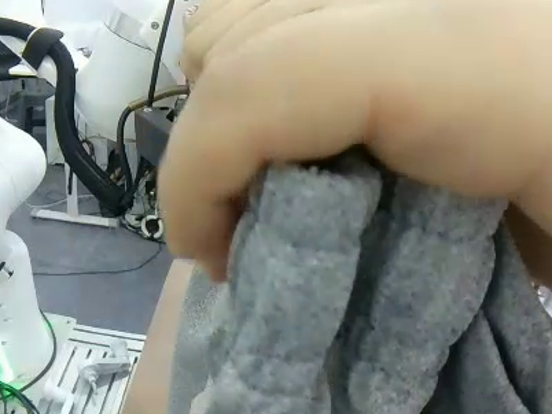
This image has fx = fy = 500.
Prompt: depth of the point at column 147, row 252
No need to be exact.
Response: ~2.4 m.

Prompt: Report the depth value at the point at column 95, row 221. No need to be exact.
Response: ~2.5 m.

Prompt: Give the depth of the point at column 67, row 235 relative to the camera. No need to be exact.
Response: ~2.4 m.

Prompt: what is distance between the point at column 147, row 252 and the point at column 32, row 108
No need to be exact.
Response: ~1.4 m.

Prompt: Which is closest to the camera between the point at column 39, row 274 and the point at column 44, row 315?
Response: The point at column 44, row 315.

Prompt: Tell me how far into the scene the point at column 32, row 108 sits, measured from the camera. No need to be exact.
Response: ~3.0 m.

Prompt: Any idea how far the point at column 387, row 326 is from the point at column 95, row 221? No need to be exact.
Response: ~2.7 m.

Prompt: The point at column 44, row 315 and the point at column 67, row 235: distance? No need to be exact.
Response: ~1.6 m.

